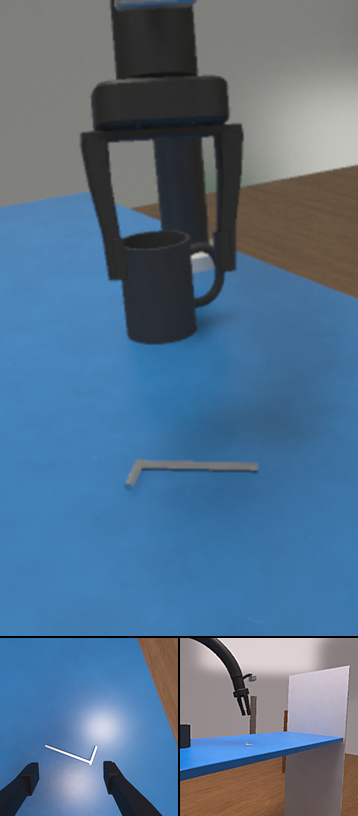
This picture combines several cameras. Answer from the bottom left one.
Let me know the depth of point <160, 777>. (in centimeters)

31.3 cm

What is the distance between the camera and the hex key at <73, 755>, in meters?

0.294 m

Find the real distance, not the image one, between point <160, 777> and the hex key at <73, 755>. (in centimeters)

16.0 cm

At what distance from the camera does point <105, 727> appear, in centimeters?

31.0 cm

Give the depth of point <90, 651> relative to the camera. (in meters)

0.319 m

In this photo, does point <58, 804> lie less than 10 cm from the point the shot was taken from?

no

